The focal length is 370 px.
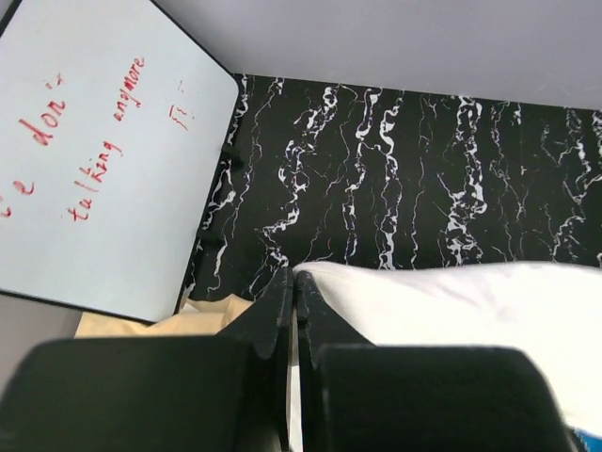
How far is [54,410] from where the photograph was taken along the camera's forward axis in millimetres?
30

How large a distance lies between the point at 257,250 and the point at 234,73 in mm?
341

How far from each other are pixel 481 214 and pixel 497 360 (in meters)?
0.583

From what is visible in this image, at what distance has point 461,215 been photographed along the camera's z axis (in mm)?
557

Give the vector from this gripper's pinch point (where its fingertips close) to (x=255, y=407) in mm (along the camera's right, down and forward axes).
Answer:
(-5, 5, -99)

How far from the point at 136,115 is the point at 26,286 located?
24.1 centimetres

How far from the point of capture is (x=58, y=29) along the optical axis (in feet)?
1.319

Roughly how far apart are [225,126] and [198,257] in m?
0.219

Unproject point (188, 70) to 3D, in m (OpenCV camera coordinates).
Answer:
(-0.171, -0.239, 0.546)

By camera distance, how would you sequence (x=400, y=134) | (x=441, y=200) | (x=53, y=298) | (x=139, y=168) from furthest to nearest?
(x=400, y=134)
(x=441, y=200)
(x=139, y=168)
(x=53, y=298)

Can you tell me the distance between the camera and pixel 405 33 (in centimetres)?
52.7

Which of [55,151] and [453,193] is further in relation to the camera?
[453,193]

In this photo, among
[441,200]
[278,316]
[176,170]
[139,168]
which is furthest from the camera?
[441,200]

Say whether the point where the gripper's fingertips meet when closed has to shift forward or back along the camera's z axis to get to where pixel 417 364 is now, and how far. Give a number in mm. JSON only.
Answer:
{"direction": "back", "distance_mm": 117}

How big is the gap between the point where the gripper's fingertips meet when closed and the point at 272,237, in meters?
0.414

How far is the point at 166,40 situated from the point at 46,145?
23.2cm

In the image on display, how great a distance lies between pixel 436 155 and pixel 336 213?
192 millimetres

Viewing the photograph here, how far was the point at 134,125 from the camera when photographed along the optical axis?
47.1cm

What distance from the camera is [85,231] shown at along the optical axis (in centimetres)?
41.9

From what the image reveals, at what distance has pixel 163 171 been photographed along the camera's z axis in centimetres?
50.4

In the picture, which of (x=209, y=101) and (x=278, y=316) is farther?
(x=209, y=101)

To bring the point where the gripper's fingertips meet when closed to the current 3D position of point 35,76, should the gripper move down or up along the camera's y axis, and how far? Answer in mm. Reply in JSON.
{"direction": "up", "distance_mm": 180}

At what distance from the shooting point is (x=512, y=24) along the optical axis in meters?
0.488

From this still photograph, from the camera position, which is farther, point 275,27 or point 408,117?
point 408,117

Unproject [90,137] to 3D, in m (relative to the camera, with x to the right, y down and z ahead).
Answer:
(-0.249, -0.108, 0.427)

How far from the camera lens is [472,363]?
0.107ft

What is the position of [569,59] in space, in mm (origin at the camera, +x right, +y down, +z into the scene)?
(386, -245, 525)
